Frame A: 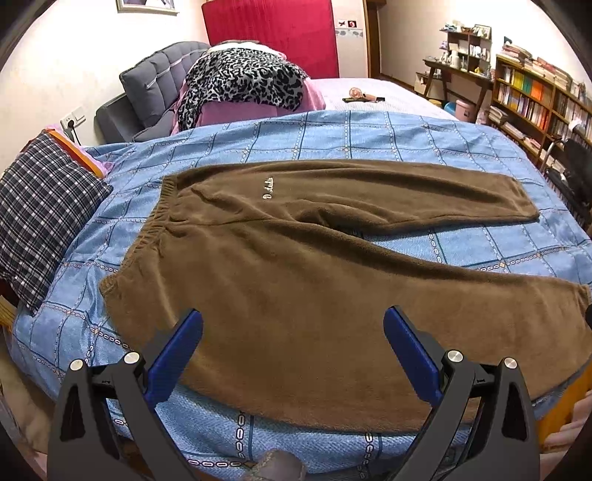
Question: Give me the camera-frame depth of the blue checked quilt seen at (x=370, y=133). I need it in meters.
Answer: approximately 0.561 metres

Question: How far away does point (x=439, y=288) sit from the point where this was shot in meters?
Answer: approximately 0.253 metres

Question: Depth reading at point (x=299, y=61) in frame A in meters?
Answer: approximately 2.473 metres

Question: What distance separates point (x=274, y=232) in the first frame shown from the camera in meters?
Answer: approximately 0.338 metres

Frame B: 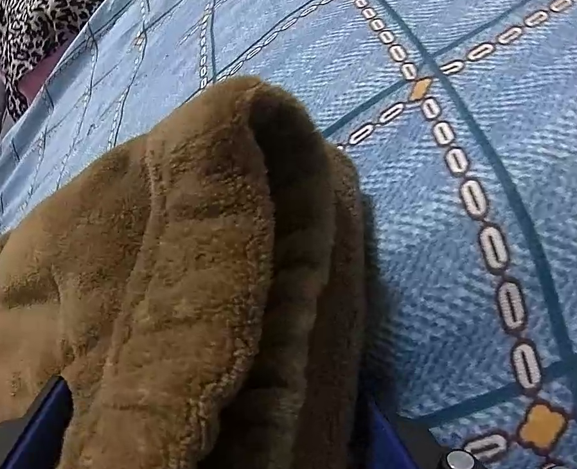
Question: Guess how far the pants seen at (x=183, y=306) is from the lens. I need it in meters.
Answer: approximately 0.082 metres

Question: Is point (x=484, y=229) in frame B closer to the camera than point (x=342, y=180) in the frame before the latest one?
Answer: yes

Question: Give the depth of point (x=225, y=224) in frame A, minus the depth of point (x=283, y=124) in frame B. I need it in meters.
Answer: 0.260 metres

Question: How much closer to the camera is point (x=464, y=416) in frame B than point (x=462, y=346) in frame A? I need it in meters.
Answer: 0.109 metres

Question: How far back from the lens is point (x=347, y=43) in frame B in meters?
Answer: approximately 0.197 metres

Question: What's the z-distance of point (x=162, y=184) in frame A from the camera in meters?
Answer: approximately 0.441 metres

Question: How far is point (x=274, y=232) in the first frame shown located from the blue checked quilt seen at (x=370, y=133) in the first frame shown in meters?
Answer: approximately 0.440 metres

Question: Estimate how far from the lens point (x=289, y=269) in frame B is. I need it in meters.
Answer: approximately 0.097 metres

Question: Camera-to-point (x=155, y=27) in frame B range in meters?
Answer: approximately 0.440 metres

